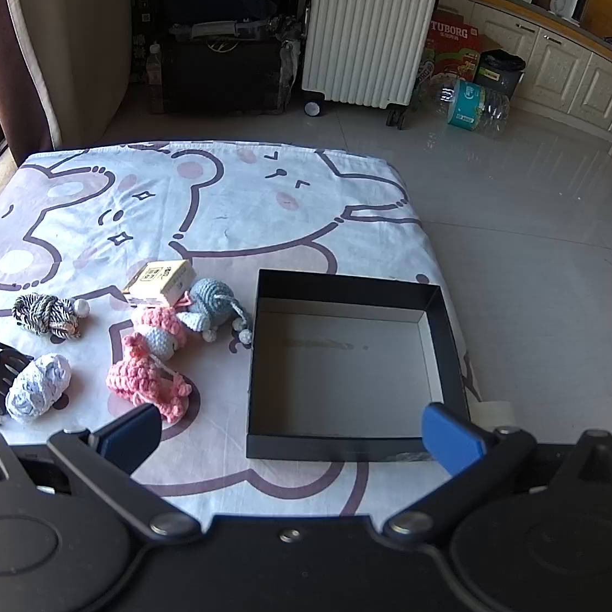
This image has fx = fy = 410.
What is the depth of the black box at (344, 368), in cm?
40.6
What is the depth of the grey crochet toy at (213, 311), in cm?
42.0
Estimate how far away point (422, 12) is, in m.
0.877
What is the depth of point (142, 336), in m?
0.368
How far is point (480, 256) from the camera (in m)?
0.827
